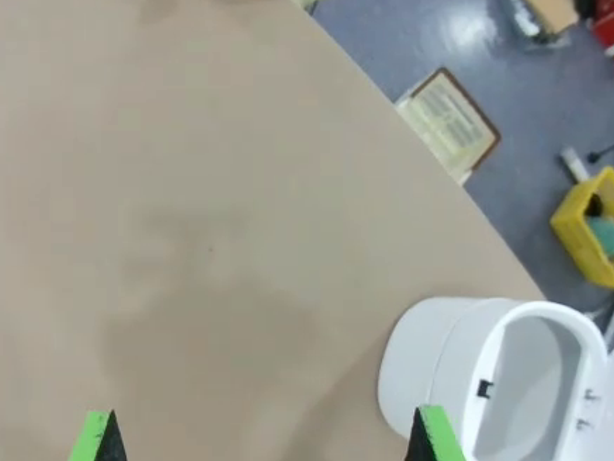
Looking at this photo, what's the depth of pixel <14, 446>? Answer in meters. 0.334 m or so.
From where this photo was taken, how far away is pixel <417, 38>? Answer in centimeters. The depth is 151.6 cm.
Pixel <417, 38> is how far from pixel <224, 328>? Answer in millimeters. Approximately 1382 mm.
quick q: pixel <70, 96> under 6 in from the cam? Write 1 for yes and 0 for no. 0
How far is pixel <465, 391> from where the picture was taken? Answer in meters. The camera is 0.296 m from pixel <465, 391>.
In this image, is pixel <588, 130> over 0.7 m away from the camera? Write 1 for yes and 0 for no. 1
